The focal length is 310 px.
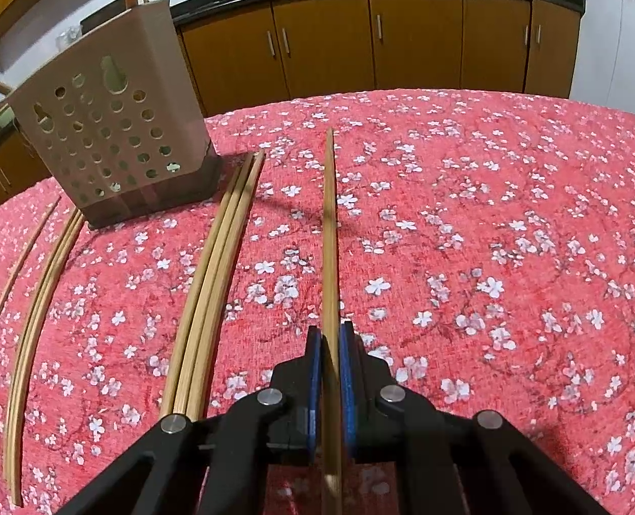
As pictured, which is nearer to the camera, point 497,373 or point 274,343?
point 497,373

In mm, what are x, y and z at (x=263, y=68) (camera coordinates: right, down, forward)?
(-228, -774, 1110)

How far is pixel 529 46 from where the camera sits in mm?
986

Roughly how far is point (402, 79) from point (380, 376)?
1.410 m

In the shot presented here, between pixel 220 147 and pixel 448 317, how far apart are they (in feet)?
0.760

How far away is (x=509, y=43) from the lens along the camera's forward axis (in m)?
0.993

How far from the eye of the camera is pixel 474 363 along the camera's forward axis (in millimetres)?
112

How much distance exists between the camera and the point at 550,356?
104 millimetres

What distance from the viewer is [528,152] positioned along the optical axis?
0.201 m

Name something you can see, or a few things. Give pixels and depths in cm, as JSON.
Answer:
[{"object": "holder", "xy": [115, 130], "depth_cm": 16.1}]

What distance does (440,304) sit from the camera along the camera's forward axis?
0.133 m

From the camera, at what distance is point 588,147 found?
0.203m

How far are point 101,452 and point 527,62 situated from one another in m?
1.811

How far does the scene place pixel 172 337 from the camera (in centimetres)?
14.3

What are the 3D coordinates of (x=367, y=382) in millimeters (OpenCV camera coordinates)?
(14, 36, 84)

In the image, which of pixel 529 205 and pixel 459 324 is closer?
pixel 459 324

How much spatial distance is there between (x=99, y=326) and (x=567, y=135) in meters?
0.414

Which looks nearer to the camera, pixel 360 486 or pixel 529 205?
pixel 360 486
